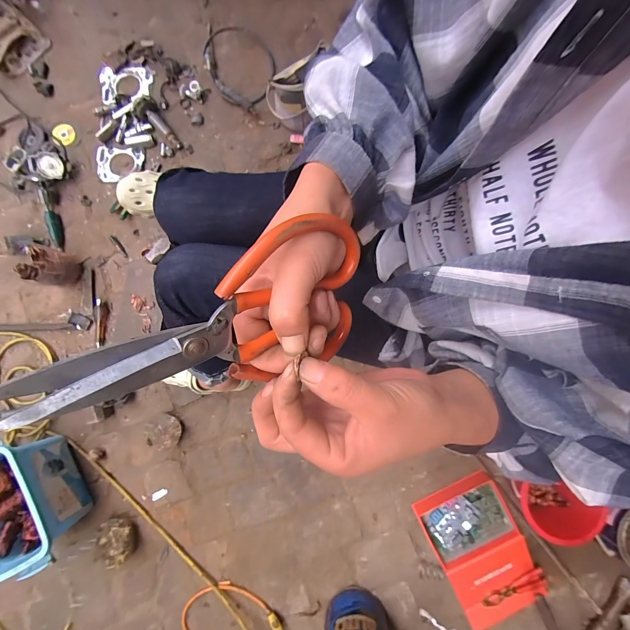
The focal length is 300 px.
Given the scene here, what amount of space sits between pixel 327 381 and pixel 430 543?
87.3 cm

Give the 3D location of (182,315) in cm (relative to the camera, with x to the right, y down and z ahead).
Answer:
(-17.7, 0.0, 40.3)

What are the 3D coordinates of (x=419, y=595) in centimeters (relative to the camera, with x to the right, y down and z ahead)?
(26.6, 71.4, 76.7)

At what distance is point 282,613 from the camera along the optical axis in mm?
748

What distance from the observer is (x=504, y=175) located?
0.694 feet

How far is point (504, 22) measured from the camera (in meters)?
0.190

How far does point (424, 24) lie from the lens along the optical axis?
22.2 centimetres

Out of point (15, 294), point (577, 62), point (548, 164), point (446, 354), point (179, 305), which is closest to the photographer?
point (577, 62)

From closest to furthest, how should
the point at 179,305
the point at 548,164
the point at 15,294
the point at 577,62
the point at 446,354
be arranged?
the point at 577,62, the point at 548,164, the point at 446,354, the point at 179,305, the point at 15,294

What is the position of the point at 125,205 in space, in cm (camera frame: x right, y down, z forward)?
(-43.4, -25.1, 69.2)

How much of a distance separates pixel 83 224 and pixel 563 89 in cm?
98.2

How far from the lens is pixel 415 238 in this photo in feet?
1.250

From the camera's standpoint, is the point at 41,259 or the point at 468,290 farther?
the point at 41,259

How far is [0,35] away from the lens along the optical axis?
0.731 meters

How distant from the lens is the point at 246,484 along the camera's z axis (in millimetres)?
783

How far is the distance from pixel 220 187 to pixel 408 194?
0.813 ft

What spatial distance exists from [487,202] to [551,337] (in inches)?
4.18

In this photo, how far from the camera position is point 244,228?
40.7 cm

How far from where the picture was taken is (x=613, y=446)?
0.184m

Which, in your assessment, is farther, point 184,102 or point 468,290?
point 184,102

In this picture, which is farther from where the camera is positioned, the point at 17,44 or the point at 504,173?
the point at 17,44

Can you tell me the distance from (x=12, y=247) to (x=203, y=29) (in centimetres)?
75.6

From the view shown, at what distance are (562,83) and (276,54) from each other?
94.7cm
